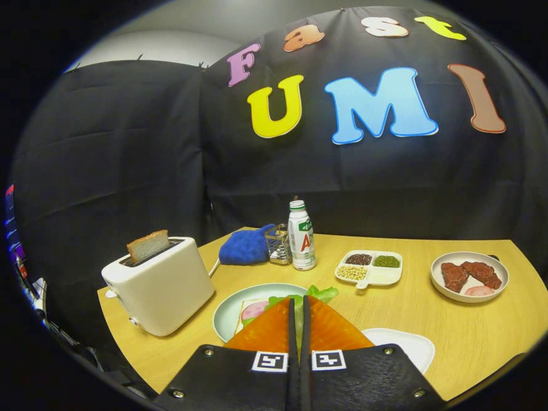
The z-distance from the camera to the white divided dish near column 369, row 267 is 426 millimetres.
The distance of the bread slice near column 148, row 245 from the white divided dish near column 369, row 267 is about 504 millimetres.
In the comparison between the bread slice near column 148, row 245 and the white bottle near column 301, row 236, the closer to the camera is the bread slice.
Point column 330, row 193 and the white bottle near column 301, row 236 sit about 283 millimetres from each other.
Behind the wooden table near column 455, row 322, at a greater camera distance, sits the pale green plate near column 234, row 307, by 181 millimetres.
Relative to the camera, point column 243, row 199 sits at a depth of 1008 millimetres.
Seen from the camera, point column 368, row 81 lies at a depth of 500 millimetres.
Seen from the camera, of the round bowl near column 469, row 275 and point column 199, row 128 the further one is point column 199, row 128.
